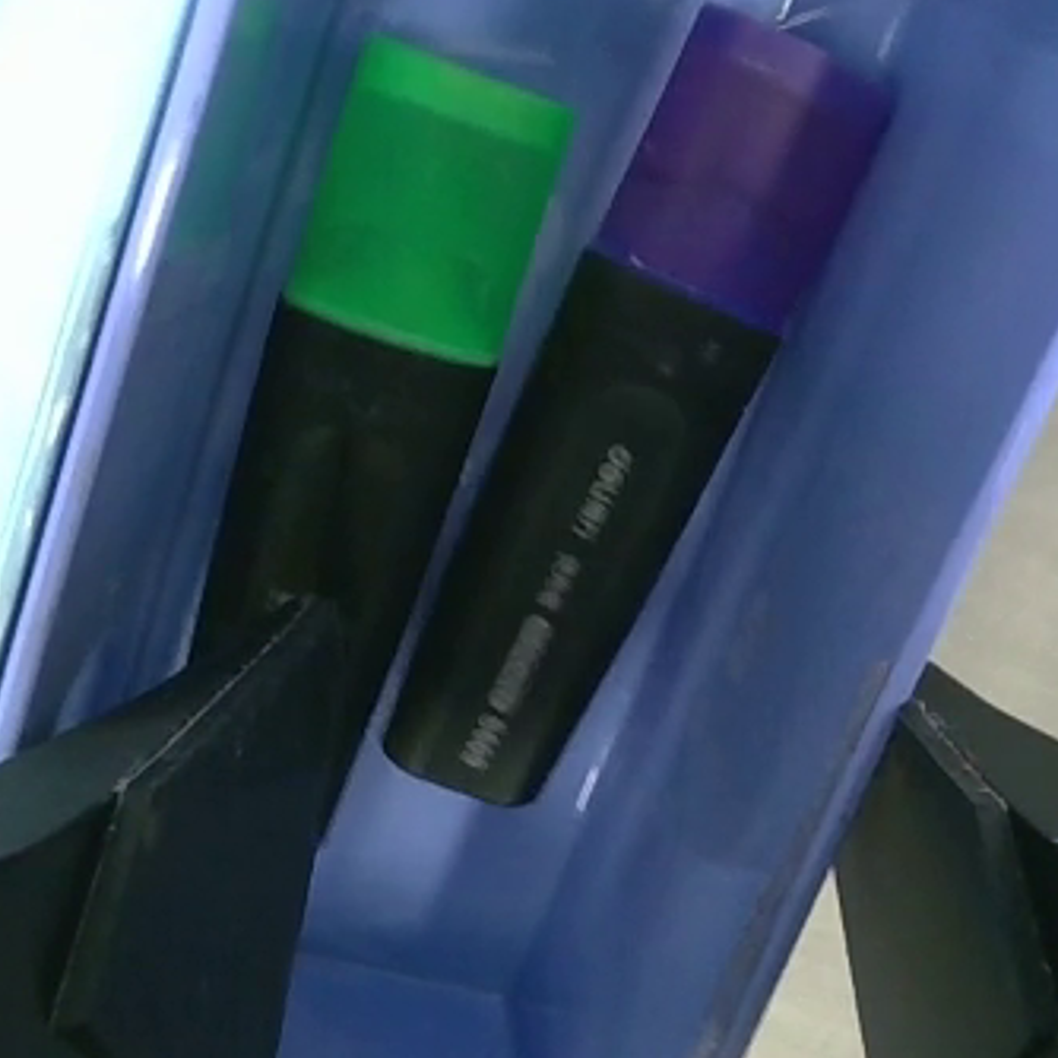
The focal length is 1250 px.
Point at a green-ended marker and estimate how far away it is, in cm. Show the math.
Location: (441, 163)
Edge pixels: (263, 366), (471, 433)
Size in pixels = sqrt((471 - 263)^2 + (433 - 366)^2) = 219 px
Physical size ≈ 2.6 cm
Depth = focal length * physical size / size in pixels = 1250 * 2.6 / 219 = 14.8 cm
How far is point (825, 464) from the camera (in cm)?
13.7
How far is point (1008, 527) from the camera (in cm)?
18.0
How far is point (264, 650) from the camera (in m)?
0.125
